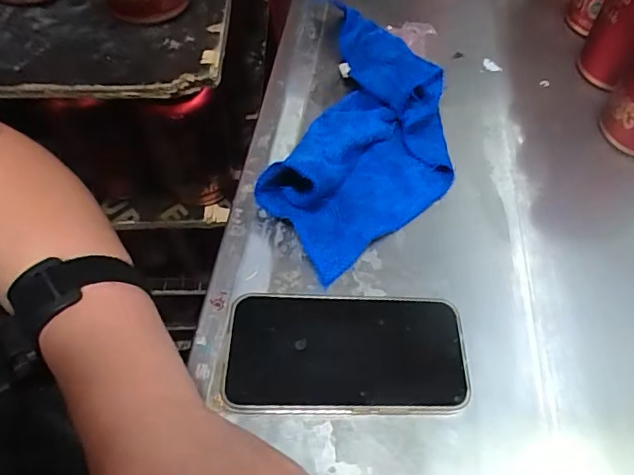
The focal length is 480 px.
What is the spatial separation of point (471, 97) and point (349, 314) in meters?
0.28

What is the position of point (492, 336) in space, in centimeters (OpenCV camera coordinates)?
(12.8, 7.1, 34.2)

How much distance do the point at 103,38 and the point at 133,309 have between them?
10.83 inches

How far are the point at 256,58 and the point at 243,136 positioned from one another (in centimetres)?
14.7

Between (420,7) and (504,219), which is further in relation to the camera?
(420,7)

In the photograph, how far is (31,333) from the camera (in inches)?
10.85

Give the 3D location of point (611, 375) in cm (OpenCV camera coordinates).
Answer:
(29.5, 13.8, 46.7)

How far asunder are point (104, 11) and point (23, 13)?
69 mm

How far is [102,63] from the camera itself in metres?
0.41

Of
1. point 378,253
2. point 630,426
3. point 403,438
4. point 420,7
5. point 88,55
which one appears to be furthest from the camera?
point 420,7

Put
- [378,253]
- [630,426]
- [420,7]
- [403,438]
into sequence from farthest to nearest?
1. [420,7]
2. [630,426]
3. [378,253]
4. [403,438]

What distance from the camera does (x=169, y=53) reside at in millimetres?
415

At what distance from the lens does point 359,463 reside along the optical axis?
301 mm

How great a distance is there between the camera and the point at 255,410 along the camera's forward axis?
0.30 m

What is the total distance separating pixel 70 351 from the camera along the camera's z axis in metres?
0.25

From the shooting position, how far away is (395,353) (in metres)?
0.32

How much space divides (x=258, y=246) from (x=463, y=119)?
0.25 m

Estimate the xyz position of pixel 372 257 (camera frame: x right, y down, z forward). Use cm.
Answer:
(4.4, 1.5, 37.0)

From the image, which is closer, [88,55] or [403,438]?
[403,438]

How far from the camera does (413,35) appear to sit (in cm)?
50.8

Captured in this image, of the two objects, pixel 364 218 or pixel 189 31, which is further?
pixel 189 31

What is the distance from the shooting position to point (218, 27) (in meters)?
0.43

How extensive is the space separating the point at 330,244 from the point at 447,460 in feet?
0.54
